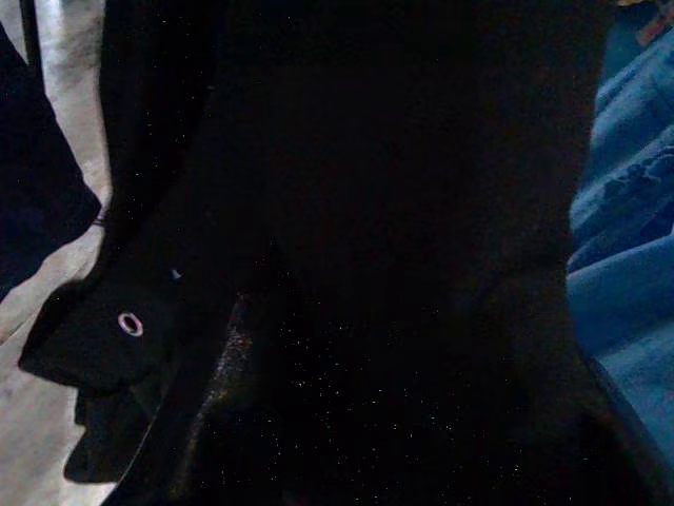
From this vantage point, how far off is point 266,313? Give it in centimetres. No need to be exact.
7 centimetres

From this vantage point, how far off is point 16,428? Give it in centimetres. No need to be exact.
65 centimetres

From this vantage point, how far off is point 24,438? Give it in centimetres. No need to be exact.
65 centimetres

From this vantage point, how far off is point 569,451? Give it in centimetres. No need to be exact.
6 centimetres

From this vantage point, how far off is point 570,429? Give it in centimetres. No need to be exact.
6 centimetres

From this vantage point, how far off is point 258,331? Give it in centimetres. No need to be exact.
7 centimetres

